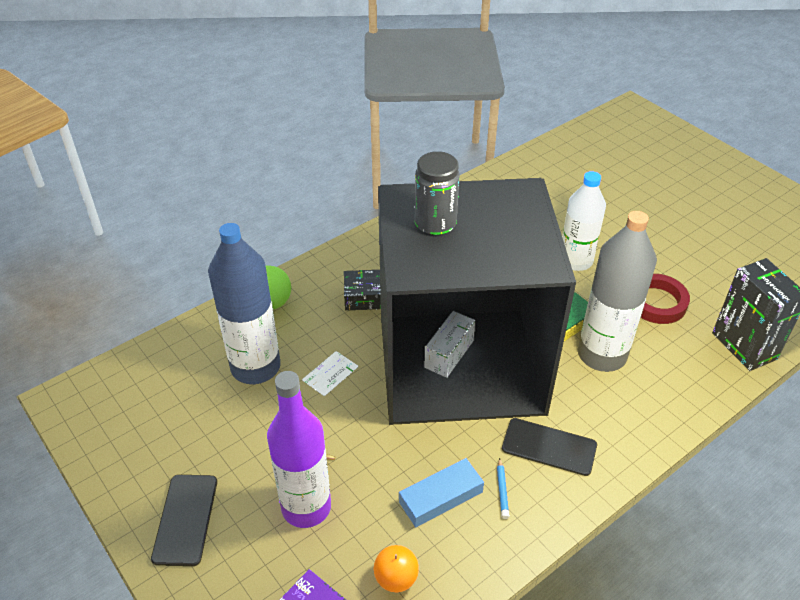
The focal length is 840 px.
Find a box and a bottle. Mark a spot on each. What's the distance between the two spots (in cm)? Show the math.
Box: pixel (758, 314), depth: about 138.5 cm
Bottle: pixel (617, 296), depth: about 132.1 cm
Gap in the image plane: about 25.1 cm
Depth gap = 138.5 - 132.1 = 6.4 cm
Total distance = sqrt(gap in the image plane^2 + depth gap^2) = sqrt(25.1^2 + 6.4^2) = 25.9 cm
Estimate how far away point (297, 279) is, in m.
1.61
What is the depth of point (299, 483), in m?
1.16
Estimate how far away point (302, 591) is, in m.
1.15
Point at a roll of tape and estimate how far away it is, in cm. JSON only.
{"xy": [675, 292], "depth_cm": 156.8}
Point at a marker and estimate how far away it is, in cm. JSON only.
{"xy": [502, 490], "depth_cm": 127.3}
